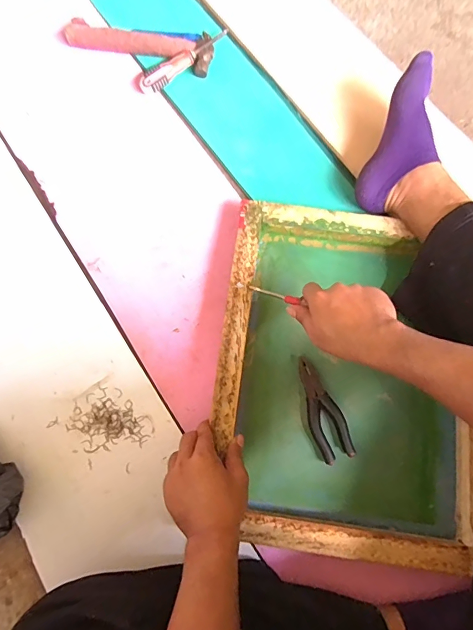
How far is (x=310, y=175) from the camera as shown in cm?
68.0

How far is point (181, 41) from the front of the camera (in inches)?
28.04

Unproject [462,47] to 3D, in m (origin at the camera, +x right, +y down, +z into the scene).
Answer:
(0.412, -0.488, 0.758)

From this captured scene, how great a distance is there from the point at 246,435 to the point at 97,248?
0.362 m

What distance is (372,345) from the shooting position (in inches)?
17.48

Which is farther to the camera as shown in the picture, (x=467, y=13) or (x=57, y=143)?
(x=467, y=13)

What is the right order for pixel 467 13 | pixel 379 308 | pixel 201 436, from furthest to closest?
pixel 467 13
pixel 201 436
pixel 379 308

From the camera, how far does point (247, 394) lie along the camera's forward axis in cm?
58.6

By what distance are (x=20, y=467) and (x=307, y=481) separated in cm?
38.3

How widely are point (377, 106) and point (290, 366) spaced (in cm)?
47.1

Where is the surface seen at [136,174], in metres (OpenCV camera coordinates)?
(-0.169, -0.238, 0.700)

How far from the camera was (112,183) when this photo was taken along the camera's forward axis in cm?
68.9

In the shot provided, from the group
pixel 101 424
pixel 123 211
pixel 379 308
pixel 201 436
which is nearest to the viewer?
pixel 379 308

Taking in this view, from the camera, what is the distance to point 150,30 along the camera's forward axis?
0.750 metres

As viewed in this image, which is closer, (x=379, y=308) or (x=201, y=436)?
(x=379, y=308)

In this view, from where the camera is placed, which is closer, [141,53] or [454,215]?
[454,215]

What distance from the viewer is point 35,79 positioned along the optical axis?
72.4cm

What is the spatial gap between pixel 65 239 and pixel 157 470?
1.231 ft

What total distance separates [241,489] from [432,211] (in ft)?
1.476

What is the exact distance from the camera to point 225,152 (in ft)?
2.277

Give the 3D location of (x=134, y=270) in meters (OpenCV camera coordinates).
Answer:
(-0.157, -0.068, 0.637)

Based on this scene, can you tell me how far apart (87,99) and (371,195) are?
0.516 metres

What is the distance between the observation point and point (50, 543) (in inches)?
20.96
